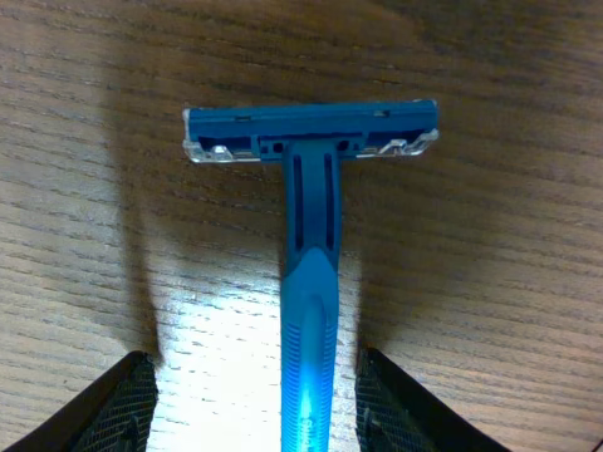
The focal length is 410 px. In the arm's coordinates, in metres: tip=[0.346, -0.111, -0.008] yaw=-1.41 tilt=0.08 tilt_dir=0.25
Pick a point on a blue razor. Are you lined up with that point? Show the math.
Blue razor: at (307, 137)
Where the gripper would land: (240, 360)
Error right in the image ≈ 0.011 m
Error up in the image ≈ 0.055 m
Image right, in the arm's axes = (cos(yaw), sin(yaw)) = (cos(-1.41), sin(-1.41)) = (0.160, -0.987)
Image up, in the arm's axes = (-sin(yaw), cos(yaw)) = (0.987, 0.160)
Move = error right × image right + error up × image up = 0.011 × (0.160, -0.987) + 0.055 × (0.987, 0.160) = (0.056, -0.002) m
Goal = tip + move = (0.346, -0.111) + (0.056, -0.002) = (0.402, -0.113) m
Distance to move = √(0.056² + (-0.002)²) = 0.056 m
Lined up (within 0.02 m)? 0.056 ≥ 0.02, so no
